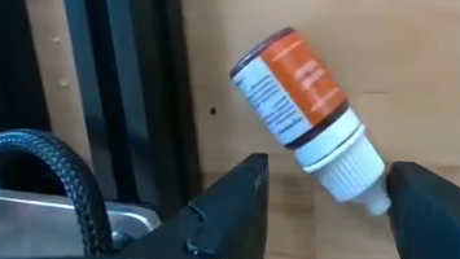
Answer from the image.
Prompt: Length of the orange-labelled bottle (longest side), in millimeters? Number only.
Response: 52

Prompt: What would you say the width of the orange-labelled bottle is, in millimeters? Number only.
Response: 16

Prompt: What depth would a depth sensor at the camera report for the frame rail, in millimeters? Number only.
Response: 105

